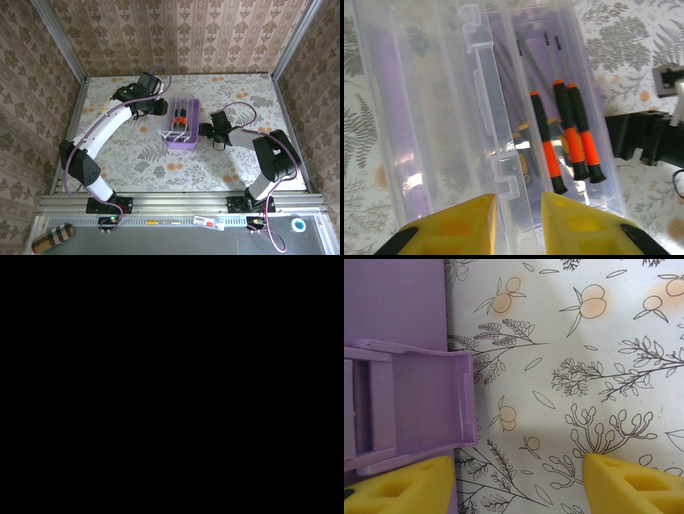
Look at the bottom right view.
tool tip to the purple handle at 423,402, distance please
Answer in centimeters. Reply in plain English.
approx 5.2 centimeters
